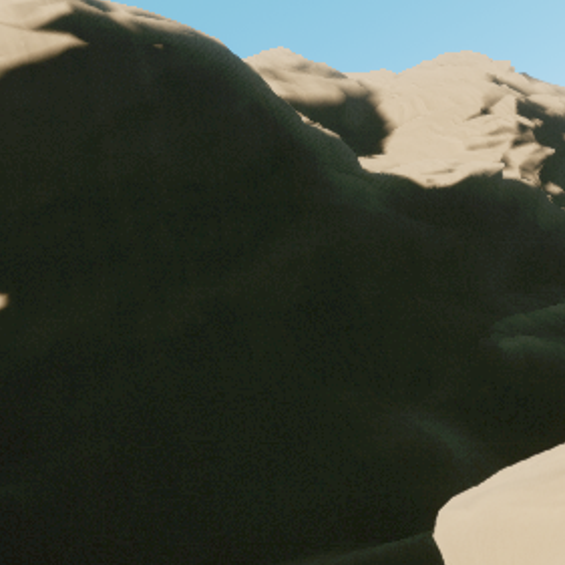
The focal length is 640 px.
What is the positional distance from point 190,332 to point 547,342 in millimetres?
18855

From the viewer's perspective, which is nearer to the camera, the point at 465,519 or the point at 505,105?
the point at 465,519

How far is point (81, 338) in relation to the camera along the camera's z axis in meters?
25.8

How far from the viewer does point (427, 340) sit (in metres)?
38.9

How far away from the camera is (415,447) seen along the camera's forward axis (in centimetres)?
3023

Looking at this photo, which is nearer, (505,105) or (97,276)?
(97,276)

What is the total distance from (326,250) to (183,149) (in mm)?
10321

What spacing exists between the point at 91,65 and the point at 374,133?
46.2 meters

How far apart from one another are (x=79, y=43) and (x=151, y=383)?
16.5 metres

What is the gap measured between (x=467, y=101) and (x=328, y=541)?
2085 inches

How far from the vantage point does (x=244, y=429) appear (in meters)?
28.4

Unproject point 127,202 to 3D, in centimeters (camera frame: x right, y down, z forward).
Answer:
(-755, -394, 3012)

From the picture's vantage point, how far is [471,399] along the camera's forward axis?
3887 centimetres

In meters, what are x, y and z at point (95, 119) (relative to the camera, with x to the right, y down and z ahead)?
(-9.30, -8.10, 30.15)

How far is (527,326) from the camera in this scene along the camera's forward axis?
40069 millimetres

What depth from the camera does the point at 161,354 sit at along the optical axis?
28370 millimetres

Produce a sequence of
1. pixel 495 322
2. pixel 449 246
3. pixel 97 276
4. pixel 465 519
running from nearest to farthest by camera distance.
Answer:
pixel 465 519
pixel 97 276
pixel 495 322
pixel 449 246

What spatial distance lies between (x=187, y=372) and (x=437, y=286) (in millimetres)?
21343

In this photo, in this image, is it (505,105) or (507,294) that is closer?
(507,294)

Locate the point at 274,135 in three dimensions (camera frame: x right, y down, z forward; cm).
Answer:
(-61, -899, 3845)

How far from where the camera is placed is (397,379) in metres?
36.7

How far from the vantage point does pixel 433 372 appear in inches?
1459

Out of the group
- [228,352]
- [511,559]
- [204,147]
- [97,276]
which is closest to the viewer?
[511,559]
